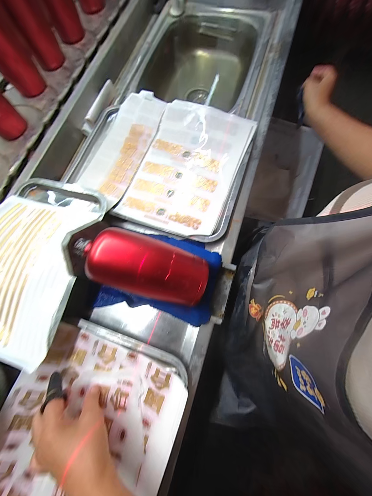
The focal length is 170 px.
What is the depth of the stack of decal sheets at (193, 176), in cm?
37.6
